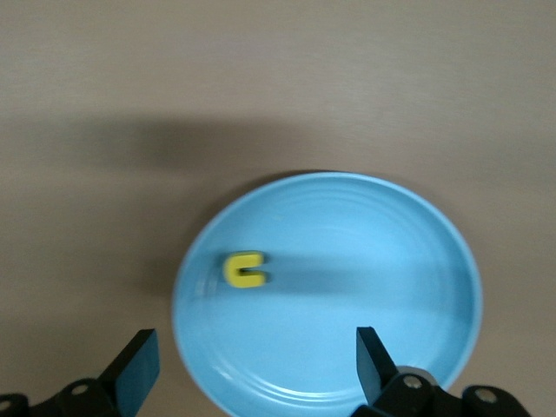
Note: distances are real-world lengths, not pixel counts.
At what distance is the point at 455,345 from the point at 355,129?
15.8 centimetres

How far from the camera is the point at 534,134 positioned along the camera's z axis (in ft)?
0.68

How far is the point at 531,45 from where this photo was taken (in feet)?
0.64

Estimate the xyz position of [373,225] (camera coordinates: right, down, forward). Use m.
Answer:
(0.060, 0.010, 0.217)

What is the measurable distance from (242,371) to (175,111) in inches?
7.29

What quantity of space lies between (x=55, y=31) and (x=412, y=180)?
0.23 m

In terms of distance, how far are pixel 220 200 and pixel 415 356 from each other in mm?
175

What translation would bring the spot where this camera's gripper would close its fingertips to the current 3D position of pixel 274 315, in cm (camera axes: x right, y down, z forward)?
(0.7, 1.5, 7.2)

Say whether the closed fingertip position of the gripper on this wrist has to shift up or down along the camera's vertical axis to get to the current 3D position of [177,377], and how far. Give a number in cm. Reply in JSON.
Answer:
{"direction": "down", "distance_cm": 6.9}

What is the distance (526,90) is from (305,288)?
7.26 inches

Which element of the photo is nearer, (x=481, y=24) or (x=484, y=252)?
(x=481, y=24)

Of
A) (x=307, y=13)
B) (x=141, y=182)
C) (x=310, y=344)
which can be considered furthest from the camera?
(x=310, y=344)

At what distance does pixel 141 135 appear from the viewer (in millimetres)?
209

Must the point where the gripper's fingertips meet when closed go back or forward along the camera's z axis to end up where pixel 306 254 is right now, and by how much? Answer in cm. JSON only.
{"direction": "forward", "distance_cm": 6.1}

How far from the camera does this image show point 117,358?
0.400ft

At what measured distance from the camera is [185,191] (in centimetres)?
21.8

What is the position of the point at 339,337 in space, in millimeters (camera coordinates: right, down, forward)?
(42, 91, 240)

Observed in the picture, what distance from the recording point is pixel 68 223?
224 millimetres

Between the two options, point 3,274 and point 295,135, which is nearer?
point 295,135

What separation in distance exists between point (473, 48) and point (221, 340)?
24.6cm

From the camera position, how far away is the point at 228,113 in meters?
0.20

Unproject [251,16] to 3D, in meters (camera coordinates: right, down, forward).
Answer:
(-0.016, -0.111, 0.191)

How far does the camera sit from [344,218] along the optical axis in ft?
0.71

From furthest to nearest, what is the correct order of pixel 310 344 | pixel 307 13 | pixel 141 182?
pixel 310 344 > pixel 141 182 > pixel 307 13

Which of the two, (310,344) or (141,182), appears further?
(310,344)

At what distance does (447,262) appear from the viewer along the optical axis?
0.700 feet

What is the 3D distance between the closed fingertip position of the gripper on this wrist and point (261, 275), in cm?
6.1
